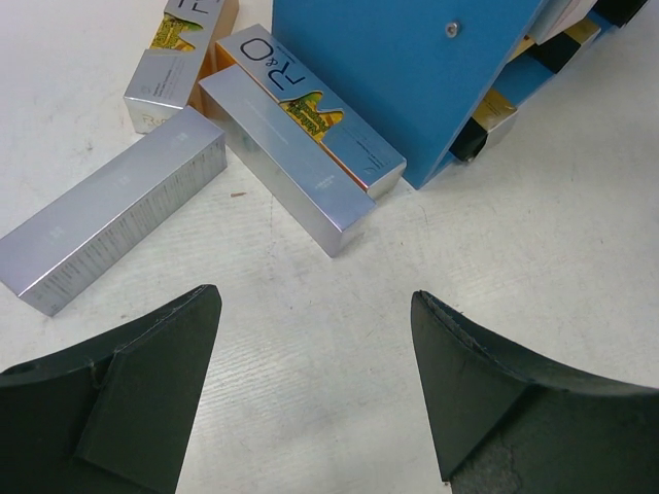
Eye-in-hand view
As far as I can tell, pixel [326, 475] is 25 cm from the camera.
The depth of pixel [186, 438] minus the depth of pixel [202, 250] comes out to -18 cm.
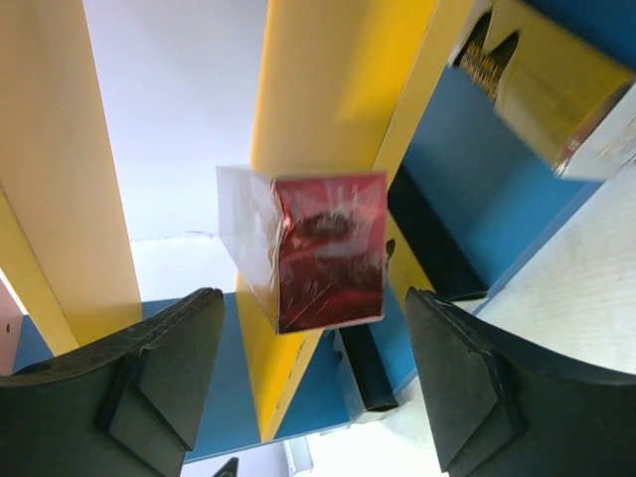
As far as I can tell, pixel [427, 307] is 12 cm from the camera.
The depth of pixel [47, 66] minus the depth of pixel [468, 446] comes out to 8 cm.
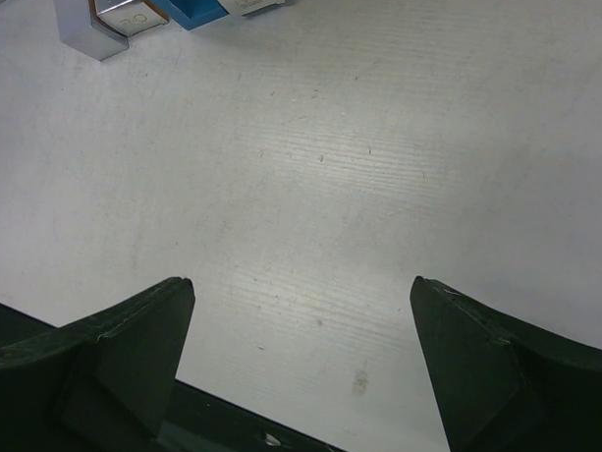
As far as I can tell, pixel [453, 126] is 28 cm from the camera.
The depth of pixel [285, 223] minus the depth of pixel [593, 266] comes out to 7 cm.
